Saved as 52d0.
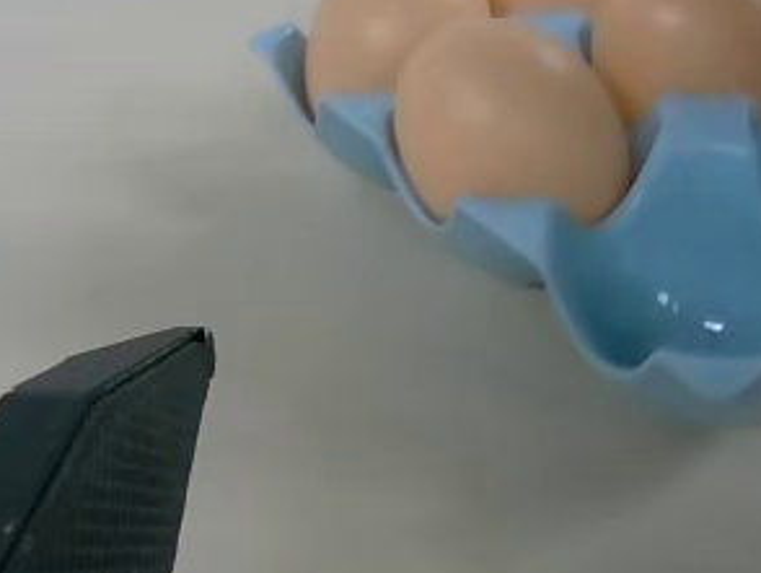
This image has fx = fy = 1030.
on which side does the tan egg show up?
Right
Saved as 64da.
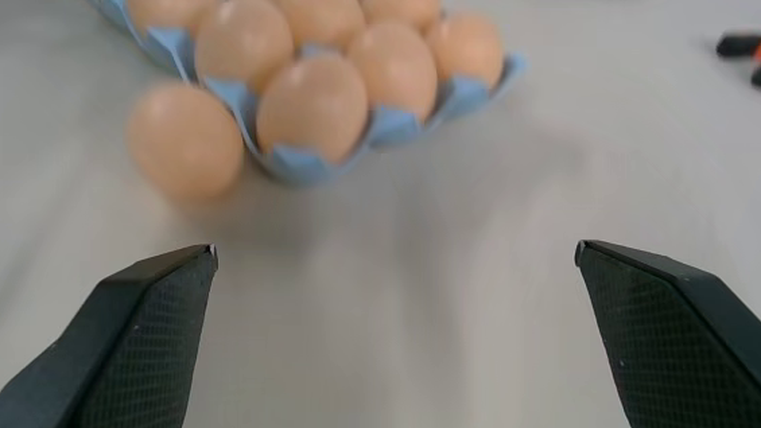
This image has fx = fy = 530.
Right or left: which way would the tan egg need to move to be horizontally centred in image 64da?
Right
